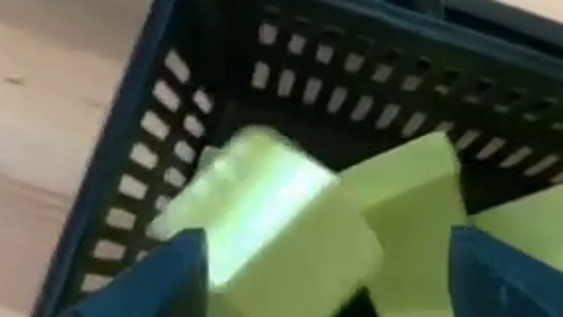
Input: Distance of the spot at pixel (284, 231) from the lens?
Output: 0.126 m.
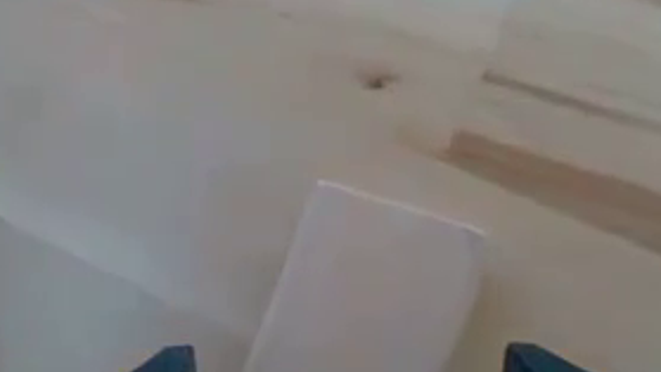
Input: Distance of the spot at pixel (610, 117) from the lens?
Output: 0.140 m.
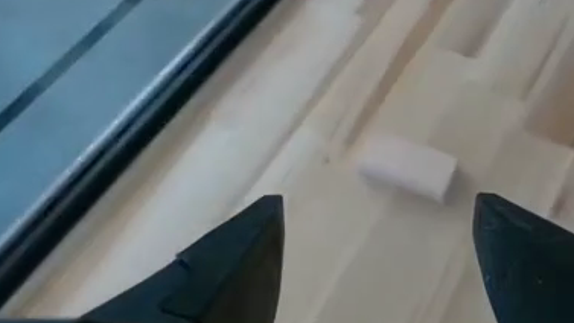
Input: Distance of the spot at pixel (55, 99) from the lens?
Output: 1.713 m.
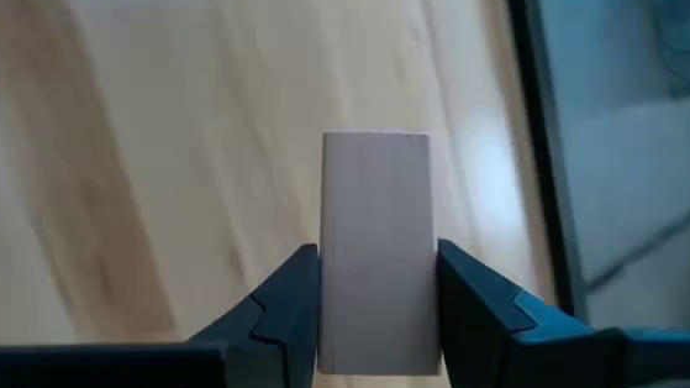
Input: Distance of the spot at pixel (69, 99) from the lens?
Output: 0.185 m.
